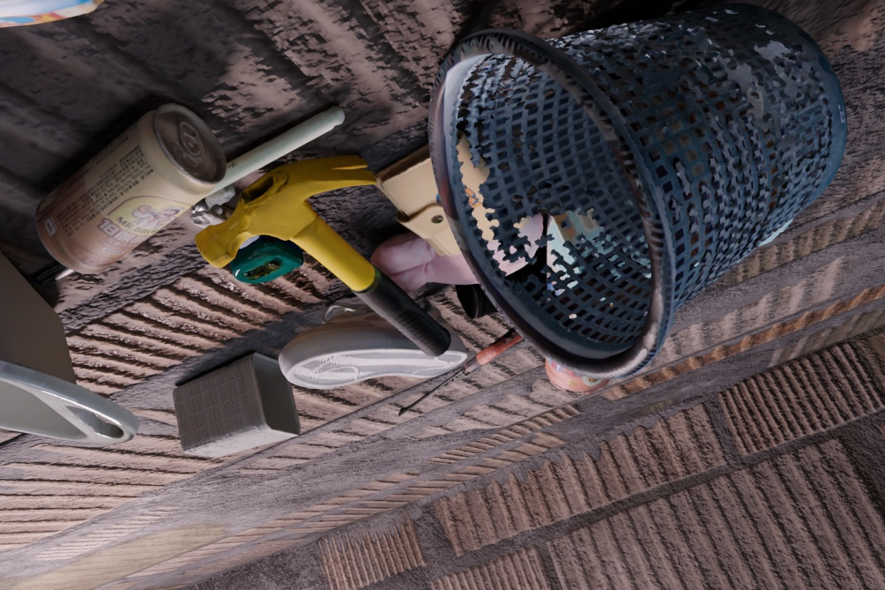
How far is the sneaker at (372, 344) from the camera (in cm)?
81.8
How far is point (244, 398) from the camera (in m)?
0.879
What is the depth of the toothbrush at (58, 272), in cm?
58.3
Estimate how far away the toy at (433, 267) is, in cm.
73.6
